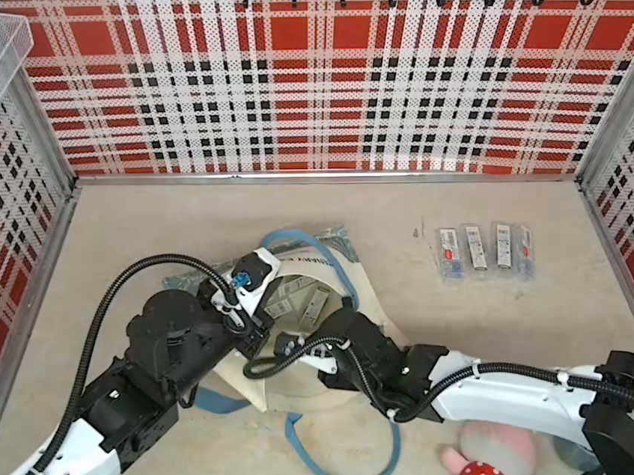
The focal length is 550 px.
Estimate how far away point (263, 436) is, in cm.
87.7
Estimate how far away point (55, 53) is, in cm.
103.3
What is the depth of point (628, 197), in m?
1.130
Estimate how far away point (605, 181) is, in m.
1.215
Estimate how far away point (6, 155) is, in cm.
104.8
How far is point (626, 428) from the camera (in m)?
0.447
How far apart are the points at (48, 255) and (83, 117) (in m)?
0.302
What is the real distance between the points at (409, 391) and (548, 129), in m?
0.808
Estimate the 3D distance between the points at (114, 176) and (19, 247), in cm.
27.6
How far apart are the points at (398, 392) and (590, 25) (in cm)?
78.4
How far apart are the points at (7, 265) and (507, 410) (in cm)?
92.6
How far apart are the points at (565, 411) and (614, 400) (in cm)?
5.3
